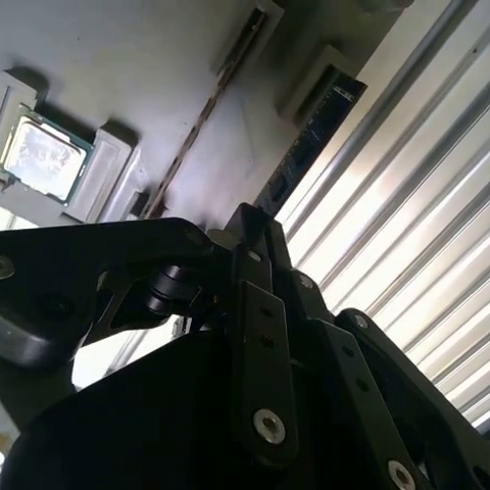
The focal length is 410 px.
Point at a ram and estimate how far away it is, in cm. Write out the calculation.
Position in the image: (314, 127)
Edges: (270, 214), (347, 75)
Span in pixels = √((347 − 270)² + (214 − 75)²) = 159 px
Real span ≈ 5.4 cm
Distance from the camera = focal length × real span ÷ span in pixels = 410 × 5.4 ÷ 159 = 13.9 cm
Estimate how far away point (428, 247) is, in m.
0.234
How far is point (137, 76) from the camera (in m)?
0.183
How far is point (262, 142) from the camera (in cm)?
19.6
